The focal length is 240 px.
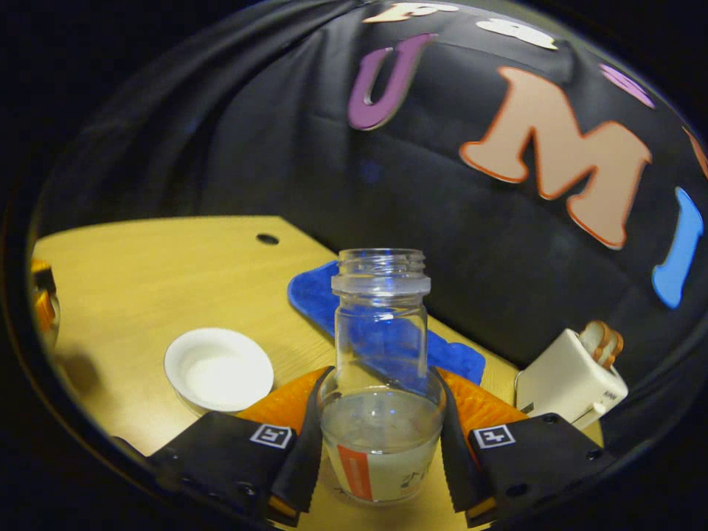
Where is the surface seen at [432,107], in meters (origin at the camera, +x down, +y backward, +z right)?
(-0.367, -0.357, 0.143)

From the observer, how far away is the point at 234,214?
60.5 centimetres

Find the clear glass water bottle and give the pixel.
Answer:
(380, 346)

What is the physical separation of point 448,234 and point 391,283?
38.3cm

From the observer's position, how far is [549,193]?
283 mm

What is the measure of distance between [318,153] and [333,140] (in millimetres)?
47

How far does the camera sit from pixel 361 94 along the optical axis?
39.9cm

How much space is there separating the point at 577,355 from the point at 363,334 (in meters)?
0.343

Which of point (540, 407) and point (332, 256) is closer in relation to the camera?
point (540, 407)

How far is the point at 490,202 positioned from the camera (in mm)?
357

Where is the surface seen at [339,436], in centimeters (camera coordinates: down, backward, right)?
(8.0, -7.3, -0.9)

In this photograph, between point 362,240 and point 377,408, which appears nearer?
point 377,408

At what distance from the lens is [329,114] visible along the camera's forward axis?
1.457 ft

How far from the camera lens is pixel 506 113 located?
27.9cm

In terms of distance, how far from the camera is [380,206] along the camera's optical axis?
490 mm

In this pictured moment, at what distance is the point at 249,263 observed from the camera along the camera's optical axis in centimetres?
42.5

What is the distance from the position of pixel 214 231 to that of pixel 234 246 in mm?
96

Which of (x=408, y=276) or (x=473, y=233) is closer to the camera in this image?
(x=408, y=276)
